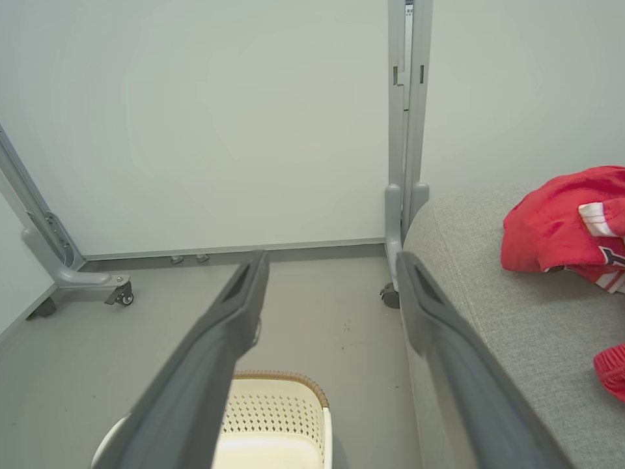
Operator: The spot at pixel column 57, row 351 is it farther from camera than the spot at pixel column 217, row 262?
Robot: No.
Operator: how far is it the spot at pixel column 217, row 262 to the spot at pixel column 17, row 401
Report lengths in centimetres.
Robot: About 56.0 cm.
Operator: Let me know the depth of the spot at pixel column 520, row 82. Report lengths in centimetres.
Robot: About 65.3 cm.
